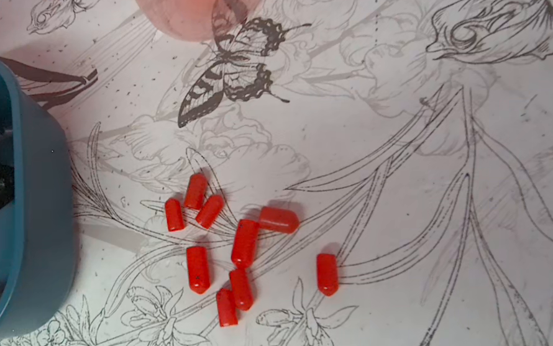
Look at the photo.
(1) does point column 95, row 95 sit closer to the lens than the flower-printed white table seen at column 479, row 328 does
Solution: no
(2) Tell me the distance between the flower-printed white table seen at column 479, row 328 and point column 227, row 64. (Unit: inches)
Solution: About 7 in, straight-line.
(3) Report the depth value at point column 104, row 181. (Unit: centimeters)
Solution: Somewhere near 25 cm.
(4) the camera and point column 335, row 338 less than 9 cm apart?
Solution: no
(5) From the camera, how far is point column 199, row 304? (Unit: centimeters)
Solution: Depth: 22 cm.
